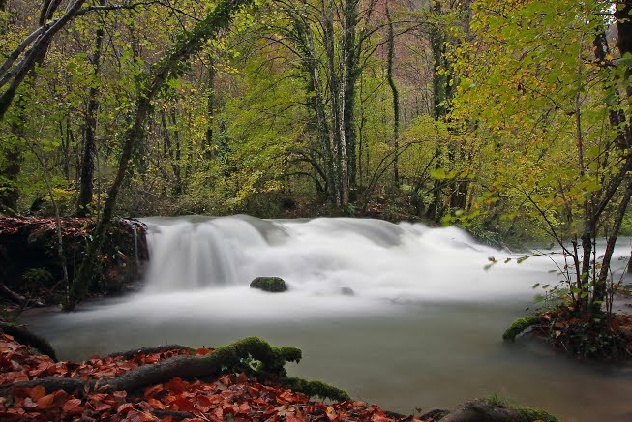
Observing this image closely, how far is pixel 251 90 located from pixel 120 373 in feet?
48.9

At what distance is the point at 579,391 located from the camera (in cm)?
425

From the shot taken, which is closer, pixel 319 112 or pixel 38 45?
pixel 38 45

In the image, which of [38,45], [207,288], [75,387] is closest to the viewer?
[75,387]

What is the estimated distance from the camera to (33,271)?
7.72m

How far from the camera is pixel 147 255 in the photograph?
9717 millimetres

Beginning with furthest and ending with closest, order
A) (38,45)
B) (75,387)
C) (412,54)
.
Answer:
1. (412,54)
2. (38,45)
3. (75,387)

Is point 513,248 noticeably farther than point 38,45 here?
Yes

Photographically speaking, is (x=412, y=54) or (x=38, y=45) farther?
(x=412, y=54)

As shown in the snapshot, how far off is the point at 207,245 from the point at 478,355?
7316 millimetres

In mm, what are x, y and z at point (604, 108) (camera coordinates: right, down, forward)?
(2694, -949, 3870)

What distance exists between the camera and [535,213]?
5498mm

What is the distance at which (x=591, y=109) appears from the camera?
14.5ft

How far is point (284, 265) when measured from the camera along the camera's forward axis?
10.8m

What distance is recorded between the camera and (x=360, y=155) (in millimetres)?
19425

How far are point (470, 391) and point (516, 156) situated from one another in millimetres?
3269

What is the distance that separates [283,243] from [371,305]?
13.5 ft

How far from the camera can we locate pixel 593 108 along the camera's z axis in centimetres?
439

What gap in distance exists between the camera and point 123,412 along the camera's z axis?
2510mm

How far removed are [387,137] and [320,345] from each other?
1449 cm

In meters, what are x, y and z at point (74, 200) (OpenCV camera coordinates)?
(-6.24, -0.25, 10.98)

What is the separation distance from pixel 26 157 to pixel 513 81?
10.0 meters

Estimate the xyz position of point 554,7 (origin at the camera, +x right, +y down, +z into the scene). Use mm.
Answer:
(2577, -2195, 4509)
